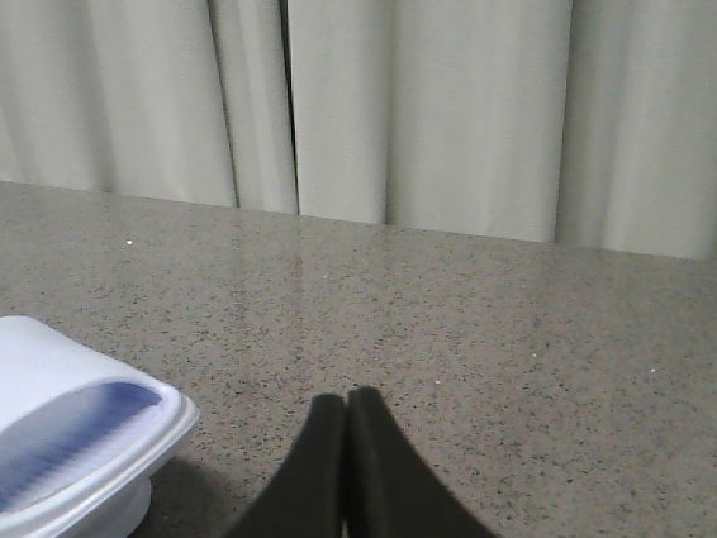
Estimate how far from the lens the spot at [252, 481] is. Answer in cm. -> 31.5 cm
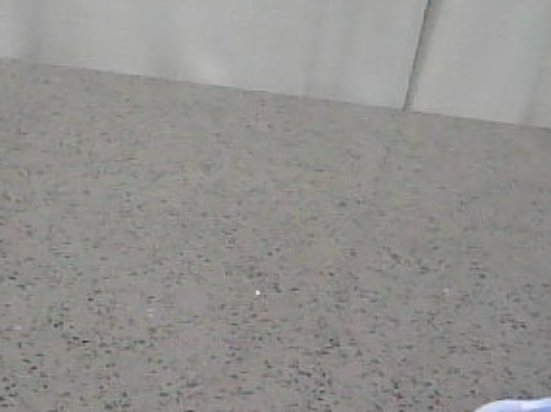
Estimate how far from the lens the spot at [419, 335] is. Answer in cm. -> 39.6 cm
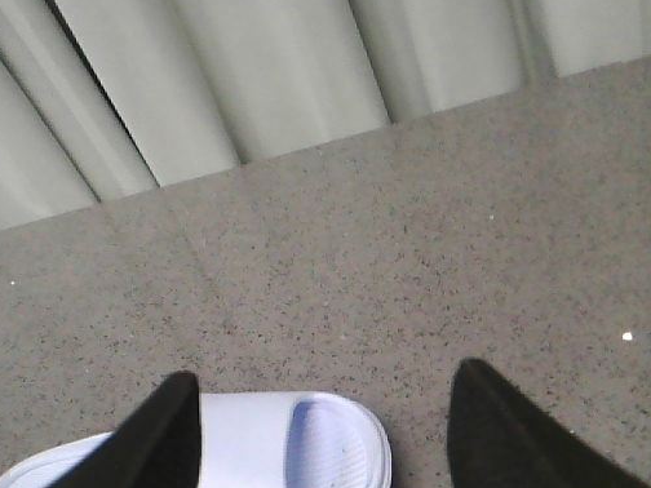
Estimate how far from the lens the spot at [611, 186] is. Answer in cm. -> 45.9 cm
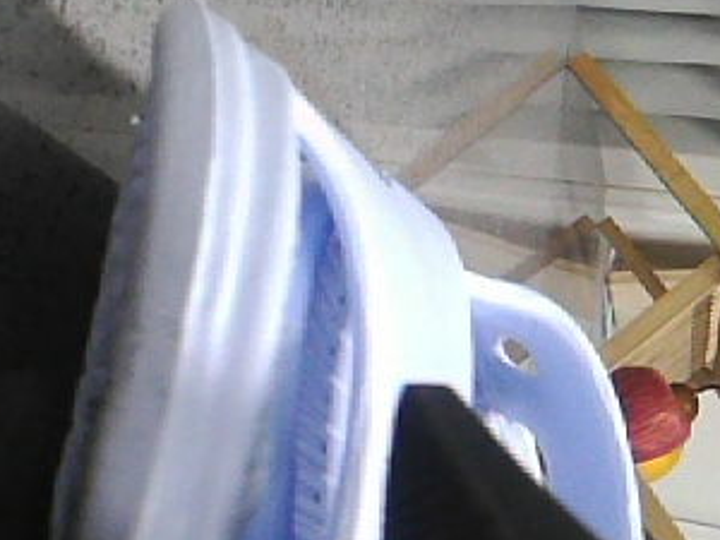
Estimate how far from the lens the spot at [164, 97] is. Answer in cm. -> 11.0 cm
